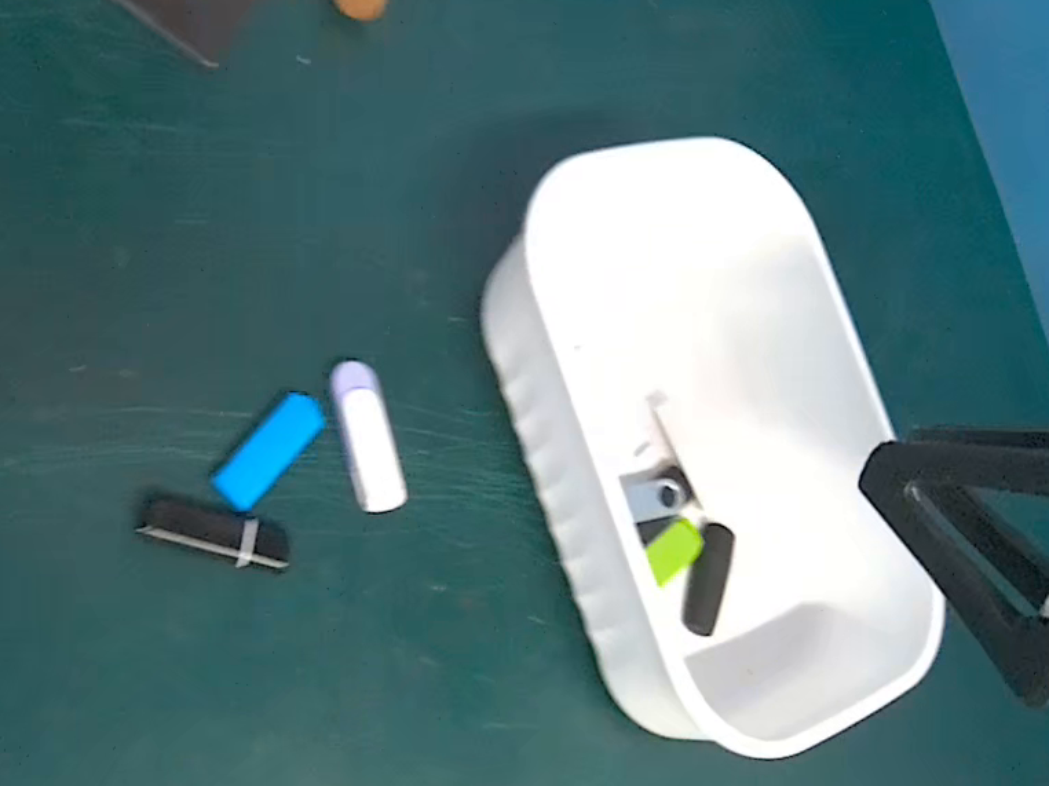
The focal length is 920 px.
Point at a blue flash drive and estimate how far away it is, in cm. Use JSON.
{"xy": [295, 423], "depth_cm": 36.5}
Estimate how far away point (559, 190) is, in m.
0.384
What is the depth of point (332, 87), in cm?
40.7
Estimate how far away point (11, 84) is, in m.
0.352
